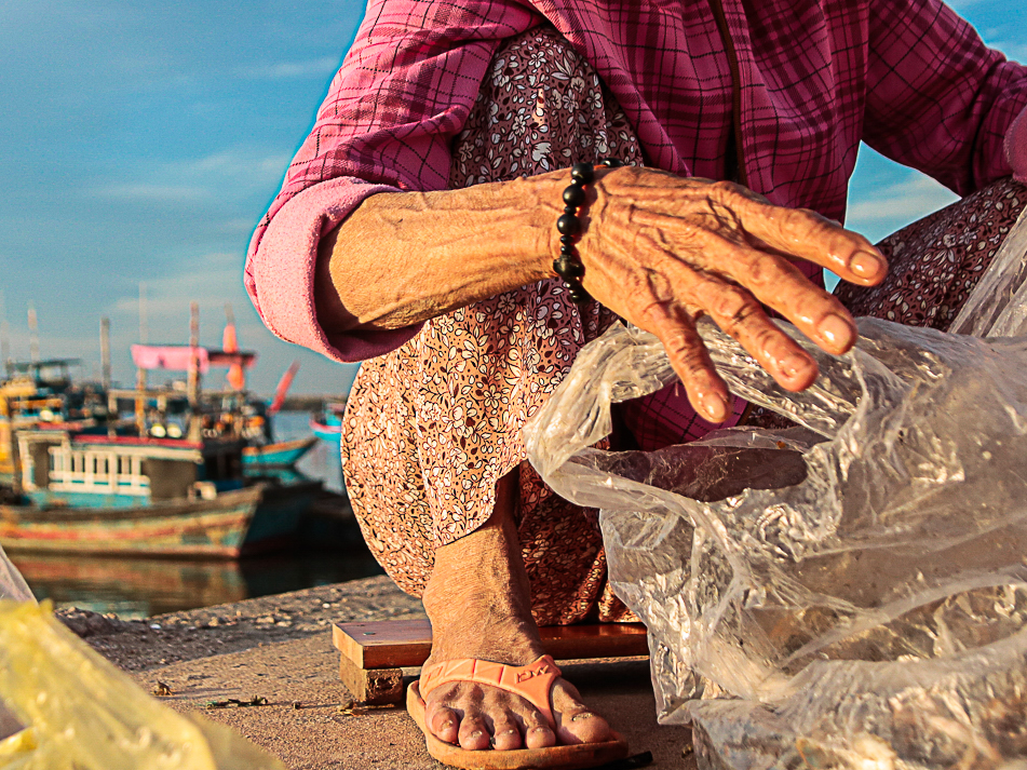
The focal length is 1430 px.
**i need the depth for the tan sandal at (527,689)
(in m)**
1.021 m

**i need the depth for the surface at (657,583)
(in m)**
0.888 m

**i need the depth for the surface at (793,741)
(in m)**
0.762 m

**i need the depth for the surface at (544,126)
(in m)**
1.141 m

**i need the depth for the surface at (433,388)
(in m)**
1.123 m

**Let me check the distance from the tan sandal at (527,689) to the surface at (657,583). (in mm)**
184 mm

